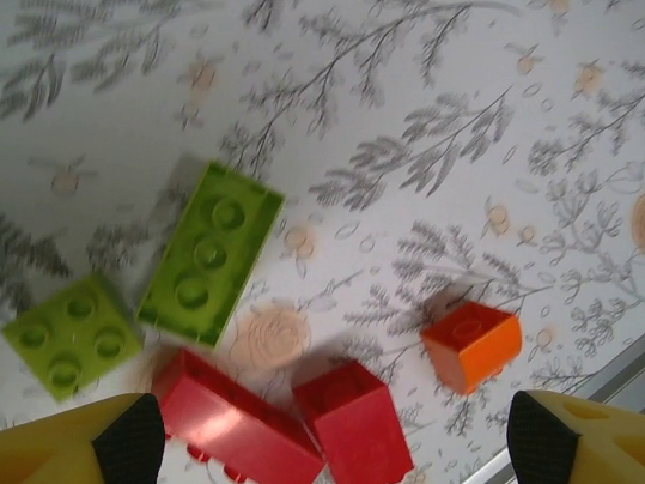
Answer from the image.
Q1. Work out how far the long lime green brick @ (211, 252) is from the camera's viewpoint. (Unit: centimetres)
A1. 17.3 cm

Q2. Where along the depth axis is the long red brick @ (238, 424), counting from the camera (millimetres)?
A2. 159 mm

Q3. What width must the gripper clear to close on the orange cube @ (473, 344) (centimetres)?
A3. 4.5 cm

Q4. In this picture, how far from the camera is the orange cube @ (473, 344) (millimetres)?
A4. 188 mm

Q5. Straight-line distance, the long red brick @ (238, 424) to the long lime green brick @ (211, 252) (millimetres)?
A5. 62 mm

